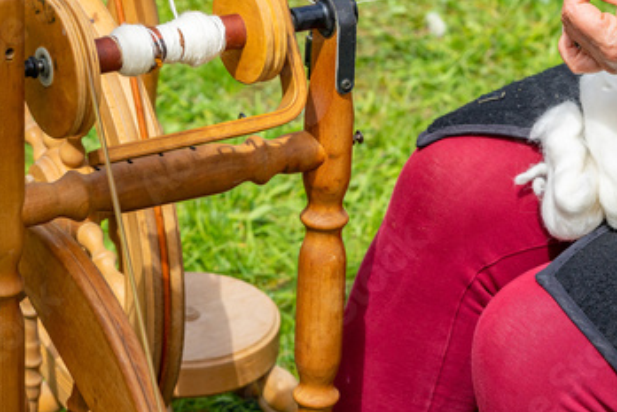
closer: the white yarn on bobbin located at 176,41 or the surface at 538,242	the white yarn on bobbin located at 176,41
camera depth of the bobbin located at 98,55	91.5 cm
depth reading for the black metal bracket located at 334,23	98.8 cm
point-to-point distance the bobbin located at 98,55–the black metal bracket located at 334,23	15.4 cm
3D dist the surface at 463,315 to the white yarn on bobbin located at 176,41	31.9 cm
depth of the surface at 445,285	112.8 cm
